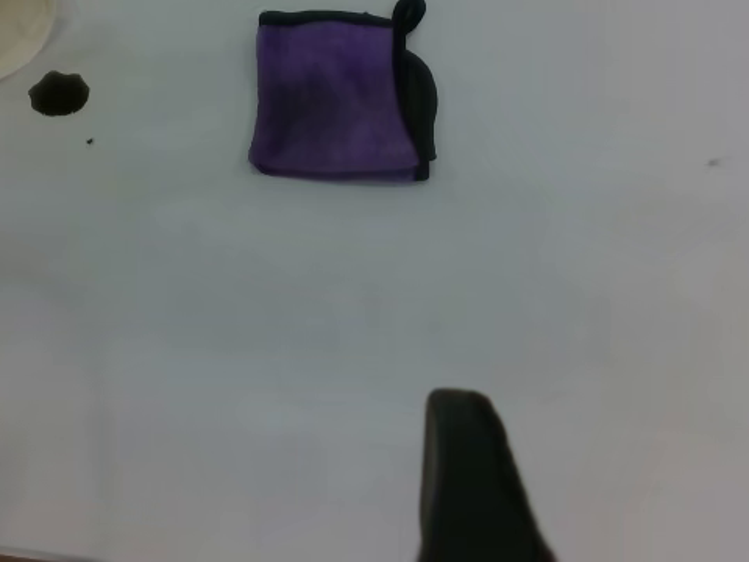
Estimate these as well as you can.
Which way, right or left in the image, would the rag be shoved if the stain were pushed straight into it? Return JSON.
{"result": "right"}
With x increasing rightward in the image, would sorting the list [the rag, the stain] by ascending x leave it unchanged? Return JSON.
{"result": "no"}
